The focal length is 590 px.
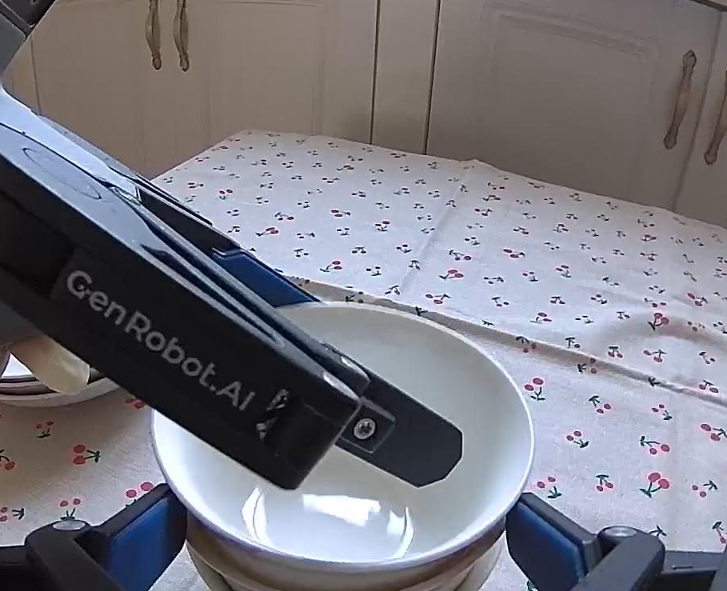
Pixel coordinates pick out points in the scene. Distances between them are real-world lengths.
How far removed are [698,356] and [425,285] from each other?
19.8cm

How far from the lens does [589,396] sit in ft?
1.052

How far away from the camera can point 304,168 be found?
59.0 centimetres

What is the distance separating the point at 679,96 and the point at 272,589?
80.9cm

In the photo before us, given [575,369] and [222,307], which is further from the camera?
[575,369]

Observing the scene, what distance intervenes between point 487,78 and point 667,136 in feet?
0.871

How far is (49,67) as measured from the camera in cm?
105.0

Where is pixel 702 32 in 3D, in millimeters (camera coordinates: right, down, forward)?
(446, -360, 643)

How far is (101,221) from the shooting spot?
8.3 centimetres

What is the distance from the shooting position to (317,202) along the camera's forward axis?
0.523 metres

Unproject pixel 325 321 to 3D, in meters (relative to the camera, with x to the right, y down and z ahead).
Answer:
(-0.012, 0.008, 0.196)

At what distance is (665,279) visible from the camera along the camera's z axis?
0.440 metres

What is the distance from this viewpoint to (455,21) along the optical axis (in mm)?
769

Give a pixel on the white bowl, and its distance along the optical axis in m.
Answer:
(340,513), 0.168 m

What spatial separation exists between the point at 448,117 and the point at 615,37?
0.900ft

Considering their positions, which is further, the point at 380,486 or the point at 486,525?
the point at 380,486

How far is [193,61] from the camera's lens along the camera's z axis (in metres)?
0.942

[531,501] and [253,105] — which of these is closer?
[531,501]
